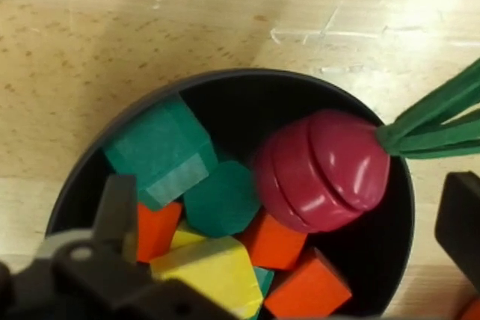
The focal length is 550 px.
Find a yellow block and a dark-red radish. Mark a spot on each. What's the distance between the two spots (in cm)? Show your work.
Yellow block: pixel (210, 273), depth: about 23.8 cm
Dark-red radish: pixel (323, 168), depth: about 22.1 cm
Offset across the image: about 6.4 cm
Depth offset = 23.8 - 22.1 = 1.7 cm
Total distance = sqrt(offset across the image^2 + depth offset^2) = sqrt(6.4^2 + 1.7^2) = 6.6 cm
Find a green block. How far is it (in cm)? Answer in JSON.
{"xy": [161, 145], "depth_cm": 21.1}
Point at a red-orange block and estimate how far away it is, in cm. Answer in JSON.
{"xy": [308, 288], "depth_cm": 27.8}
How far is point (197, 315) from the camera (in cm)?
8.7
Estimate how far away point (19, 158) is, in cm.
26.8
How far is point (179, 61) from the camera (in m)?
0.269
